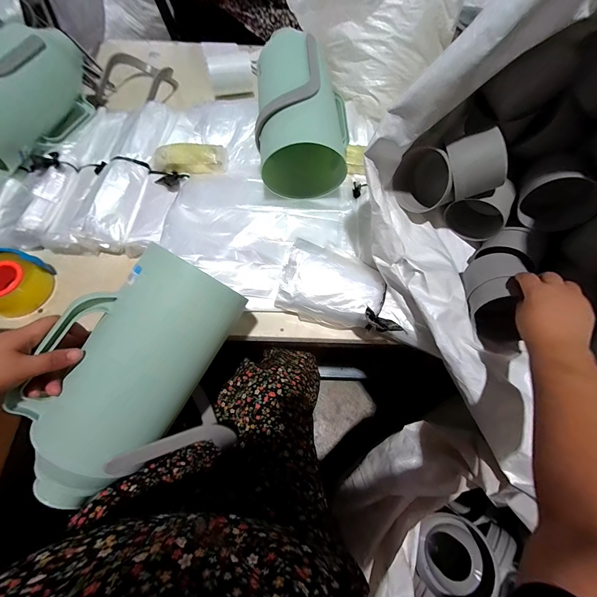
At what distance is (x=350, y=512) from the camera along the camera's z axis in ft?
1.752

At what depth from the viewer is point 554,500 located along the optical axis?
26.4 centimetres

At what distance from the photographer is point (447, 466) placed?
523mm

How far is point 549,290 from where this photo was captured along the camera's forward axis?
365mm

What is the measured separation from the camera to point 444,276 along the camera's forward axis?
46.4cm

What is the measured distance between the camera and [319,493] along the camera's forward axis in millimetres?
445

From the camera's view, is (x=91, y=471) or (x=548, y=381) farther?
(x=91, y=471)

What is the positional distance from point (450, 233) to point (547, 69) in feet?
0.898

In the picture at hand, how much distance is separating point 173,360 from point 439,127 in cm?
60.5

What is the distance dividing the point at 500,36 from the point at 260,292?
0.461 m

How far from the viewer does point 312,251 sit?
0.512 meters

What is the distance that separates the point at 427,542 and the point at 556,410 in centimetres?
55.6

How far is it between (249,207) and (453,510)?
865 millimetres

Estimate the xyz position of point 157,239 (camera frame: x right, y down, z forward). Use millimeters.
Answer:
(-272, -113, 548)

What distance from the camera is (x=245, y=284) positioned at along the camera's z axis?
537 mm

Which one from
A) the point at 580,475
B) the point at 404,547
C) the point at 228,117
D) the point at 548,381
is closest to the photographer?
the point at 580,475

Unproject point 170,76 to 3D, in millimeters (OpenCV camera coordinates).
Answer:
(-356, -616, 786)

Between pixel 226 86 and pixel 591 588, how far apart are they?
1.015m

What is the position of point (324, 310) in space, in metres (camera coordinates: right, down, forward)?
(0.046, 0.021, 0.493)

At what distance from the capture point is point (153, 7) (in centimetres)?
118.2

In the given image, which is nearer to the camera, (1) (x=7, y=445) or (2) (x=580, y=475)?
(2) (x=580, y=475)

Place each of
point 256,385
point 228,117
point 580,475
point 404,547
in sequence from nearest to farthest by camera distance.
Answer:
point 580,475 → point 256,385 → point 404,547 → point 228,117

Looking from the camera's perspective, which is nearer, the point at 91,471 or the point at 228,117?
the point at 91,471
